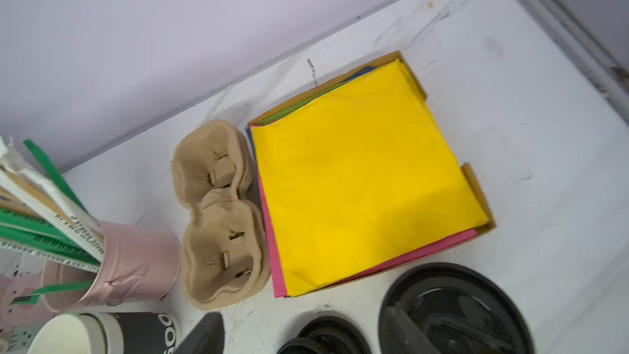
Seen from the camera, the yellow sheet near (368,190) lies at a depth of 0.27 metres.
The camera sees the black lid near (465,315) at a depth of 0.16 metres.
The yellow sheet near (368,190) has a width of 0.20 metres.
